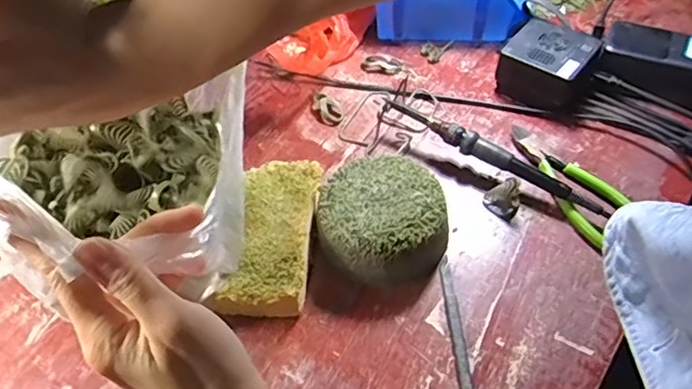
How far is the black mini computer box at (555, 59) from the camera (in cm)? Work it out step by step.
Endpoints: (499, 52), (589, 82)
Physical size: about 9.6 cm
Apparent size = sqrt((589 - 499)^2 + (82 - 52)^2) = 95 px
Focal length: about 560 px
Depth = focal length * physical size / apparent size = 560 * 9.6 / 95 = 56.6 cm
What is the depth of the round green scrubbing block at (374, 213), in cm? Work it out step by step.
Endpoints: (315, 220), (447, 220)
Physical size: about 10.9 cm
Apparent size = 447 - 315 = 132 px
Depth = focal length * physical size / apparent size = 560 * 10.9 / 132 = 46.2 cm
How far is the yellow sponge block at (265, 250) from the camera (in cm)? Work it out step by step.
Endpoints: (275, 161), (251, 317)
Physical size: about 12.9 cm
Apparent size = sqrt((275 - 251)^2 + (317 - 161)^2) = 158 px
Depth = focal length * physical size / apparent size = 560 * 12.9 / 158 = 45.7 cm
